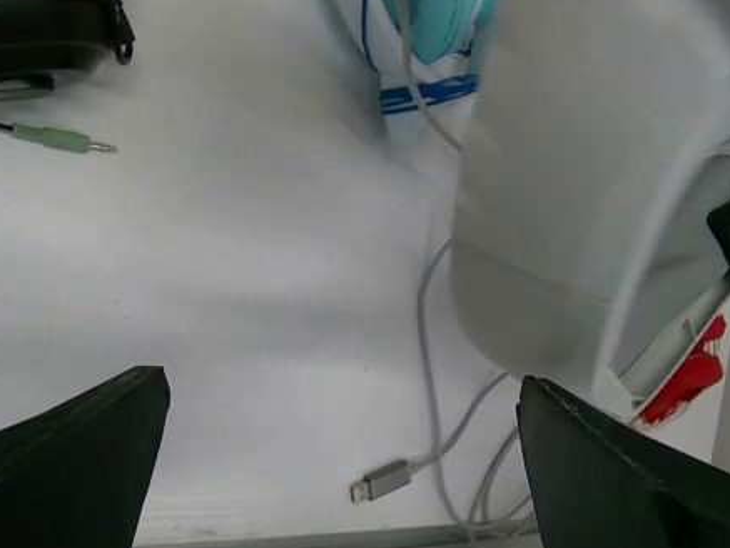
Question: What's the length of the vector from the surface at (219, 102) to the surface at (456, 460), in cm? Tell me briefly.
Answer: roughly 30.5 cm

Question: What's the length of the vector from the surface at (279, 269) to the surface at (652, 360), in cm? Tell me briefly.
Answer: roughly 22.3 cm

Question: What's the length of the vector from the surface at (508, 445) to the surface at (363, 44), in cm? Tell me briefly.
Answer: roughly 31.6 cm

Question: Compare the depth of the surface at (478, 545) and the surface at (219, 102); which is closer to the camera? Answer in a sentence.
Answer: The closer one is the surface at (219, 102).

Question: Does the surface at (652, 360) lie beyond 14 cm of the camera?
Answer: yes

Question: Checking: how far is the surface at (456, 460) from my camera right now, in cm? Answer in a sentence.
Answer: The camera is 48.9 cm from the surface at (456, 460).

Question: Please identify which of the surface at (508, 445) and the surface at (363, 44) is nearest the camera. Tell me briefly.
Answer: Closer: the surface at (363, 44)

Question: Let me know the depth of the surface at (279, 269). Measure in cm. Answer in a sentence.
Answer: Its depth is about 38.5 cm.

